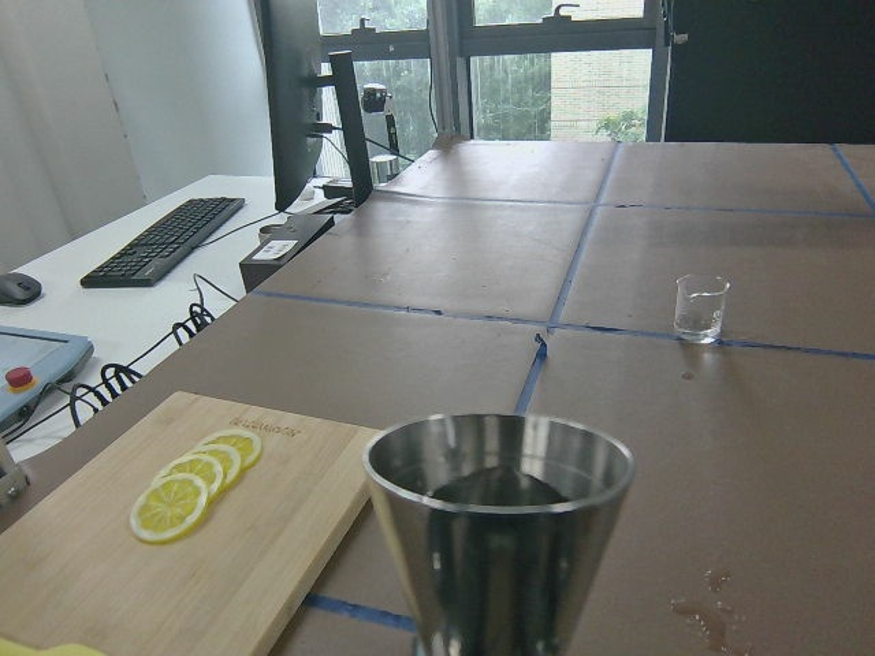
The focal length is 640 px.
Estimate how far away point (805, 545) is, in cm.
42.9
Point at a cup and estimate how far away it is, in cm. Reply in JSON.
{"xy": [702, 308], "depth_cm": 64.9}
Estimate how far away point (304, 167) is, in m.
1.121
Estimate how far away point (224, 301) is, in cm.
104.3
